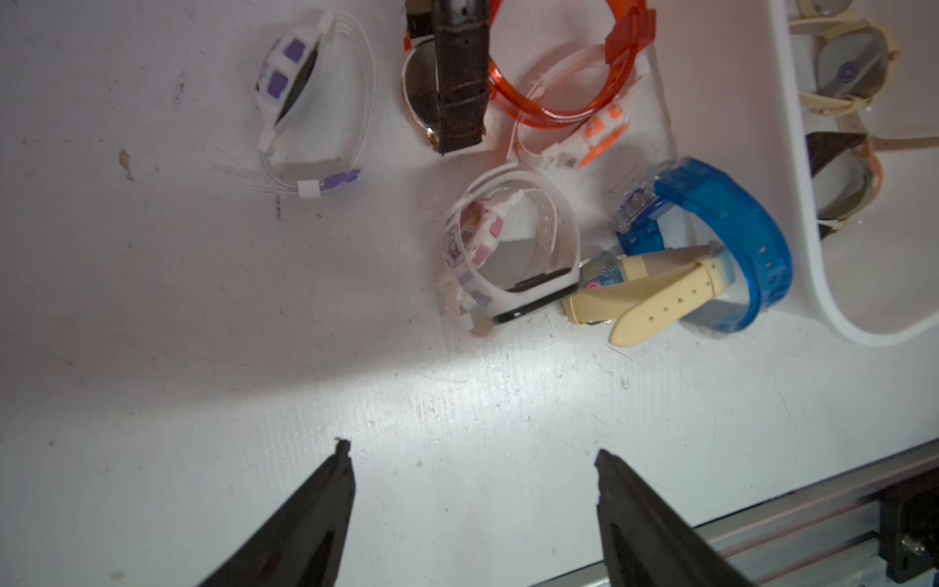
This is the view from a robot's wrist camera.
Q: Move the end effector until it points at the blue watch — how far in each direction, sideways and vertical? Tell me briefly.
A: 3.5 inches right and 2.5 inches up, then it's aligned.
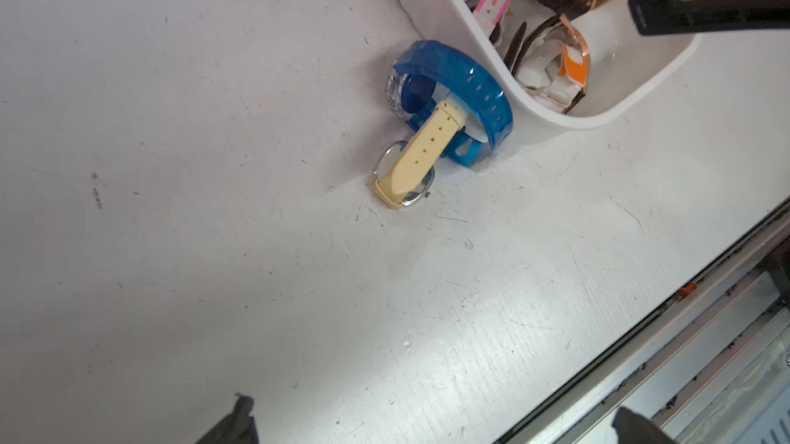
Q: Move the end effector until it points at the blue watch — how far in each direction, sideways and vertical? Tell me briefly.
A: 0.1 inches right and 2.4 inches up, then it's aligned.
